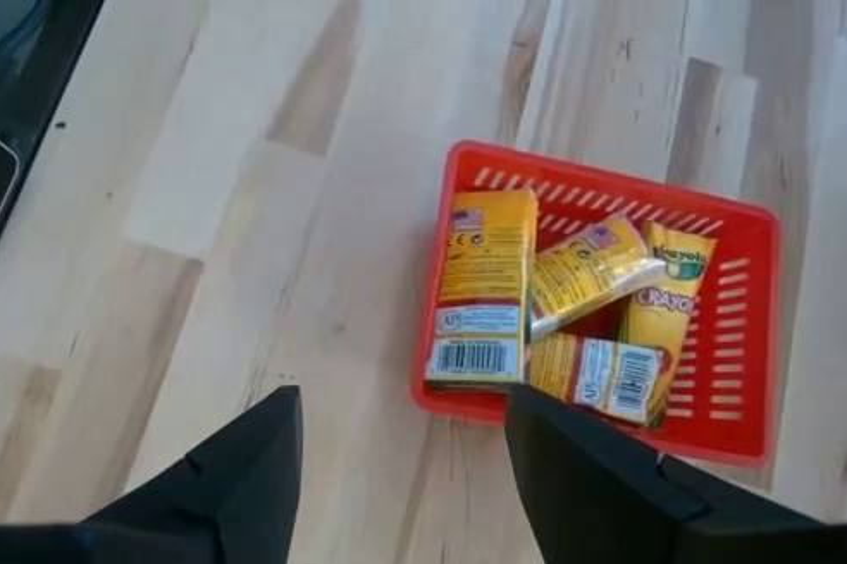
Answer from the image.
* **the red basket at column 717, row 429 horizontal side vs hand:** Right.
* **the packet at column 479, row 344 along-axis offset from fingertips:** 10 centimetres.
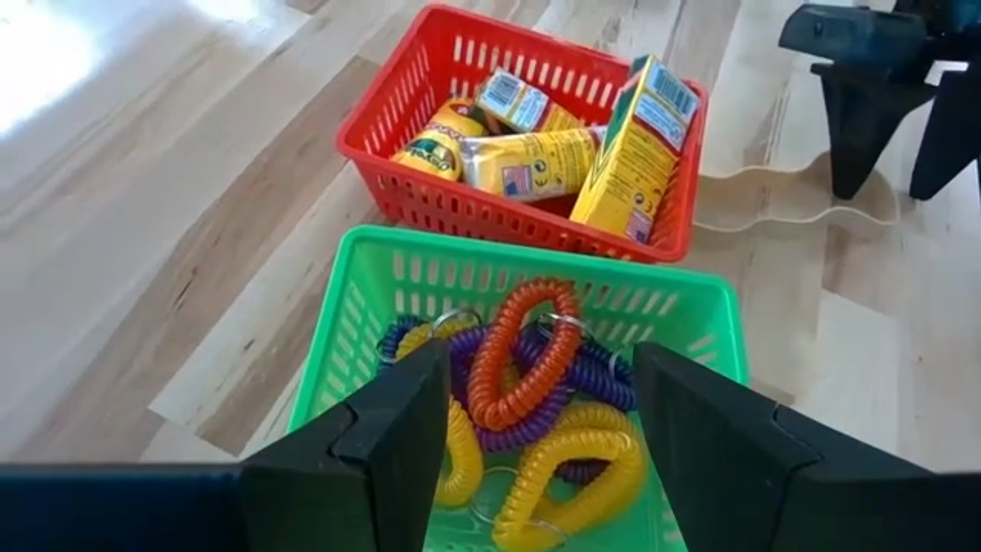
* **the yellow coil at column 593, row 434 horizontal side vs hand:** Right.
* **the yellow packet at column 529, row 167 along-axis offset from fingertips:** 13 centimetres.
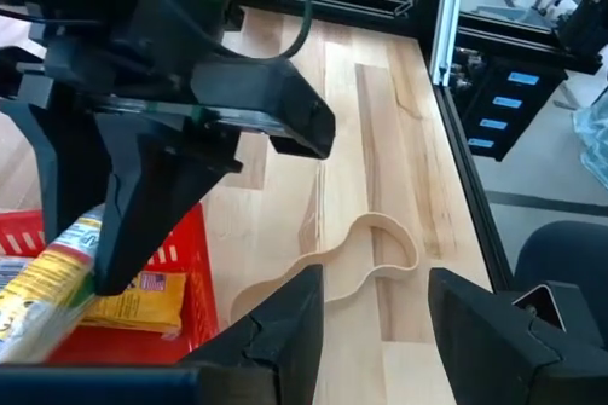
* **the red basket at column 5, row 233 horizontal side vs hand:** Left.
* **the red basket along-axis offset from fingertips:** 9 centimetres.
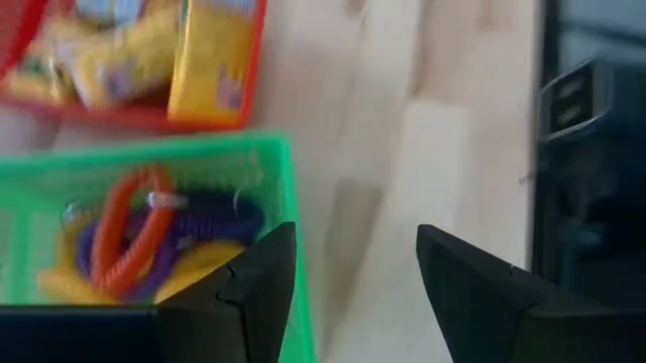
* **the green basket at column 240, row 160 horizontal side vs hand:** Left.
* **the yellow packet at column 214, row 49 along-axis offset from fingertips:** 9 centimetres.
